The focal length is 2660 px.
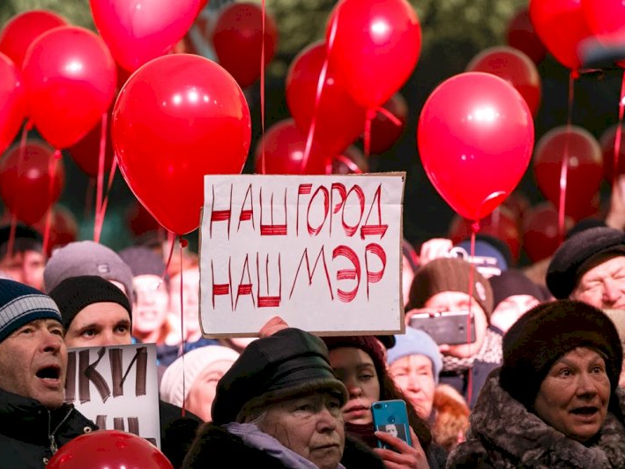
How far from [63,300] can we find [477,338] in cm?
282

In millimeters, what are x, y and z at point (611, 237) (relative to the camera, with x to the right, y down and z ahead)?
(1061, 11, 9464)

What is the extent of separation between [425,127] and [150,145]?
2.53 m

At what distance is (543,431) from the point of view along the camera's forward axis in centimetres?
692

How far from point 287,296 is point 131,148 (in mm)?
1258

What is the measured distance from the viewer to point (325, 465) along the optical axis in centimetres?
618

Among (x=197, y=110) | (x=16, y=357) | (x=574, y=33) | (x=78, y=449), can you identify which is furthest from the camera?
(x=574, y=33)

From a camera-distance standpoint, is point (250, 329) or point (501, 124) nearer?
point (250, 329)

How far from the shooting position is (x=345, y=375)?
7.67m

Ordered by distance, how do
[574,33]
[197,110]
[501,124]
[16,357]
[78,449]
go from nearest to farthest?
[78,449] < [16,357] < [197,110] < [501,124] < [574,33]

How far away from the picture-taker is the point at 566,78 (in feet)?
68.8

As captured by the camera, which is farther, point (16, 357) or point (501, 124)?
point (501, 124)

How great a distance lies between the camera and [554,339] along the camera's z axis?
704 cm

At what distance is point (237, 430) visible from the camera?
6172 mm

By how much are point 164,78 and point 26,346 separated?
1.95 m

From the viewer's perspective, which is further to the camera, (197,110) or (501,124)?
(501,124)

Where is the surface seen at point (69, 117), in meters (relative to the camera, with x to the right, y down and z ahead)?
(-1.10, -0.53, 12.05)

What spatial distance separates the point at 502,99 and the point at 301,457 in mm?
4711

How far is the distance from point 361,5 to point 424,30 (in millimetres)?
9082

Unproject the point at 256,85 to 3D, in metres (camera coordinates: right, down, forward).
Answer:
(-0.42, -1.10, 19.67)

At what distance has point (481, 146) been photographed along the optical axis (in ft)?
34.4

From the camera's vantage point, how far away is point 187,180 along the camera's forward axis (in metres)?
8.54

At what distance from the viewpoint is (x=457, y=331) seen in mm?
10414
